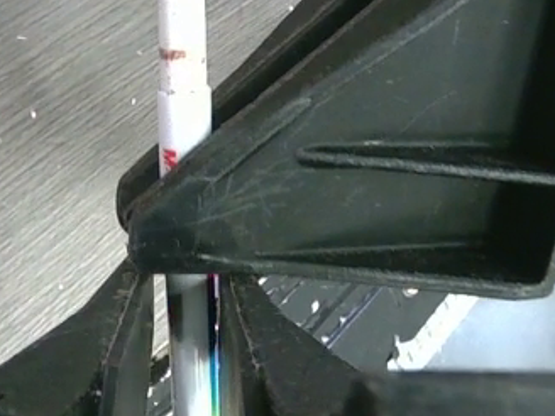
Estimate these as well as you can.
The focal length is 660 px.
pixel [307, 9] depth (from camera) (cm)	14
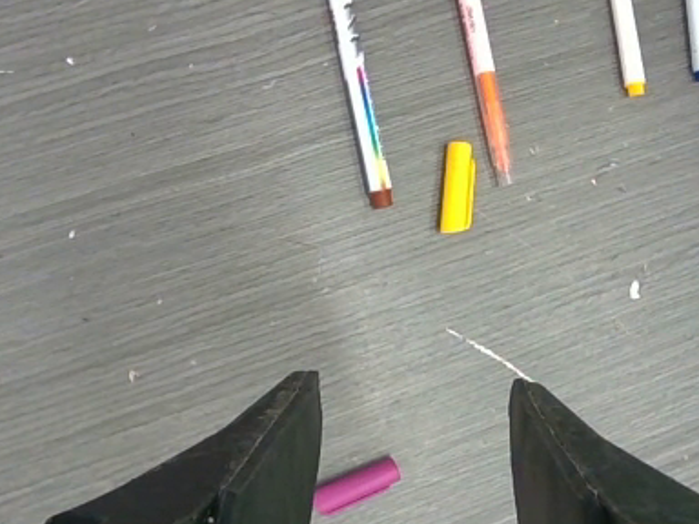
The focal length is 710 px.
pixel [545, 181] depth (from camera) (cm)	34
